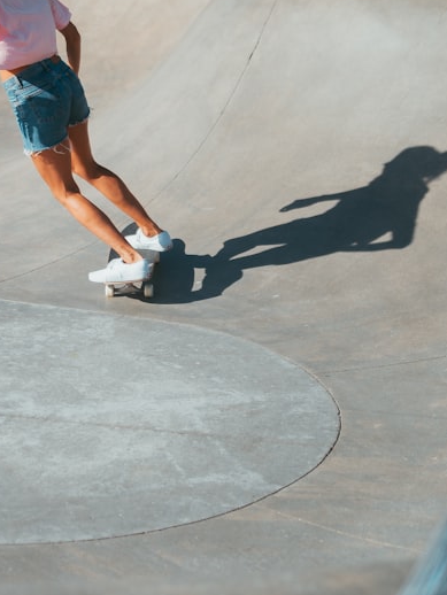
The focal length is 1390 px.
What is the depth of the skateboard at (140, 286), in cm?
733.2
